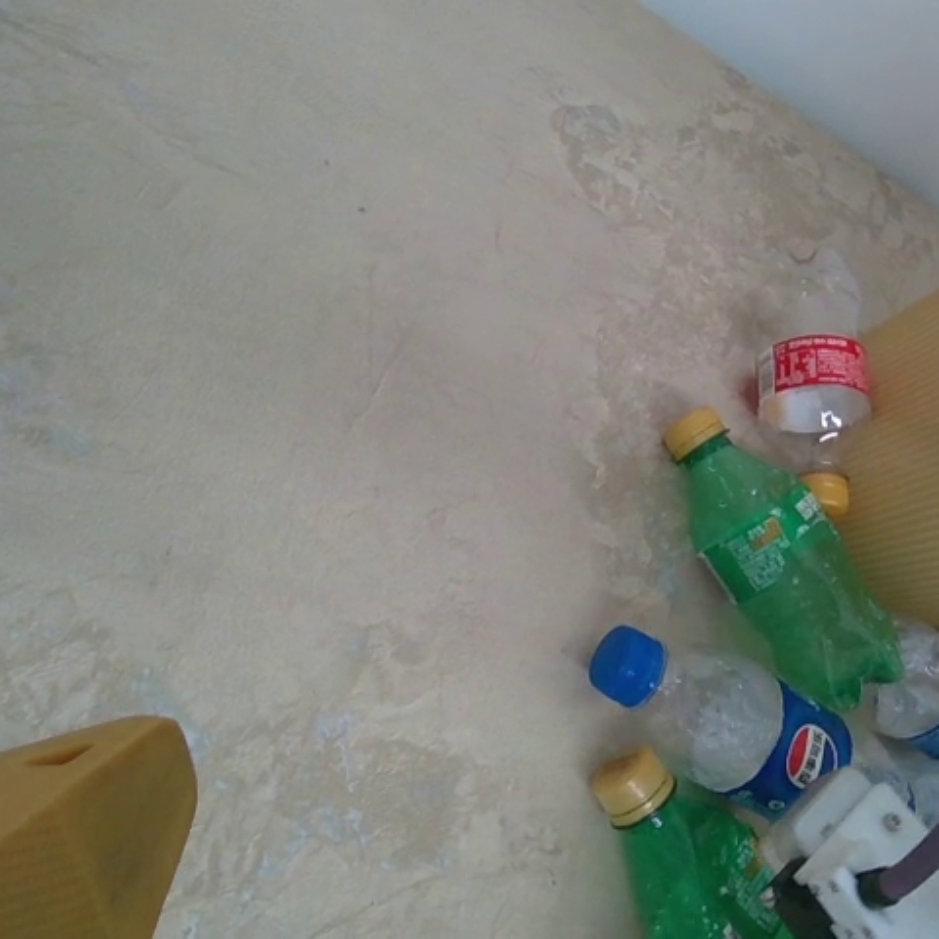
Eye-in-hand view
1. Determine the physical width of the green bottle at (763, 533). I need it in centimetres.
around 5.9 centimeters
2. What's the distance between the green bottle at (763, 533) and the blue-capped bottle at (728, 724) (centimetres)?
around 9.1 centimeters
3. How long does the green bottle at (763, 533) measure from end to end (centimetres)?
around 15.5 centimeters
